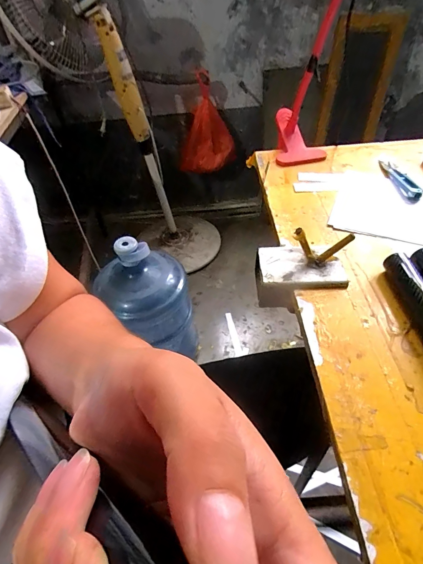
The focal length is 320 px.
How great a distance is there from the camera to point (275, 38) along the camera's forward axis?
3.963 feet

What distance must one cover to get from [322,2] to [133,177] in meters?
0.960

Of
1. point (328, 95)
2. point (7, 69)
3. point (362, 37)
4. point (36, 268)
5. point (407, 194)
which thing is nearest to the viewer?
point (36, 268)

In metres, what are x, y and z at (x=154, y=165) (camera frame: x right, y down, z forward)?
(-0.207, -0.423, 1.192)

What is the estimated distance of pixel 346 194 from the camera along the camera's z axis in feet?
1.378

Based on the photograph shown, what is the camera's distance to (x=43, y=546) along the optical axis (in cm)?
8.2

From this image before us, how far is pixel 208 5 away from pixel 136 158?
23.88 inches

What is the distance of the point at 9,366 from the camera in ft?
0.752

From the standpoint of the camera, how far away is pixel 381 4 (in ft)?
3.927

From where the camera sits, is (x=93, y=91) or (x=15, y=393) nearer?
(x=15, y=393)

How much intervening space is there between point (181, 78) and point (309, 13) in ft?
1.627

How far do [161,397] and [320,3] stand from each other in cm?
150.9

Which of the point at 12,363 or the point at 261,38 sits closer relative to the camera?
the point at 12,363

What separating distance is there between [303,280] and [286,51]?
126.6 centimetres

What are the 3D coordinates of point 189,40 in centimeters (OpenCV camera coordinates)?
(-7.8, -86.1, 118.7)

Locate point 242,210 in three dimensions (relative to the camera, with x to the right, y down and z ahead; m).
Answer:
(0.154, -0.347, 1.588)

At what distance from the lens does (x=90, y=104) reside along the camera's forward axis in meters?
1.243

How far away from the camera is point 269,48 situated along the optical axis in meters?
1.227

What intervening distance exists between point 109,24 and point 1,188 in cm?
94.0

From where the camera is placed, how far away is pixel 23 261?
0.239 m

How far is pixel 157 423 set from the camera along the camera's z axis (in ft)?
0.301

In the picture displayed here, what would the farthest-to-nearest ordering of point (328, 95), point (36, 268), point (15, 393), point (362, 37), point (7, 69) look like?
point (328, 95)
point (362, 37)
point (7, 69)
point (36, 268)
point (15, 393)

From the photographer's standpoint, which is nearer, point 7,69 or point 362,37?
point 7,69
